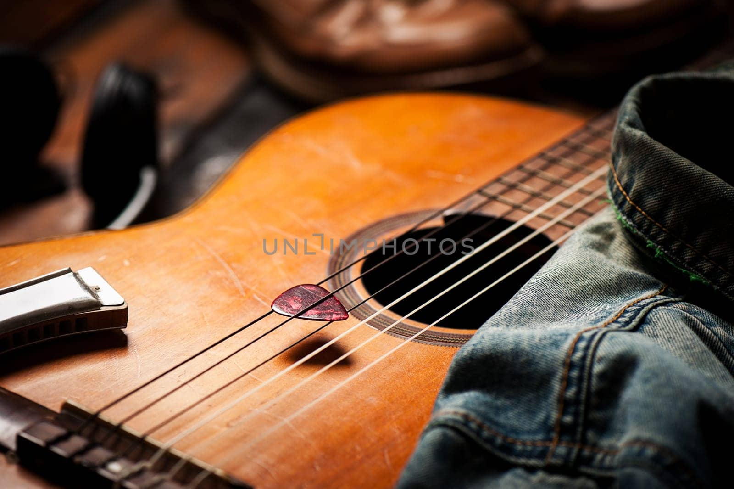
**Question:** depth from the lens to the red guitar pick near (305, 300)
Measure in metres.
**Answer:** 0.357 m

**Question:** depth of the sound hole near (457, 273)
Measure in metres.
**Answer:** 0.440 m

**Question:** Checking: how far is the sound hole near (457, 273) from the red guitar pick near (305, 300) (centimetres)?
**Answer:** 10.4 cm

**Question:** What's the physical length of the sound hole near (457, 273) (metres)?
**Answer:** 0.085 m

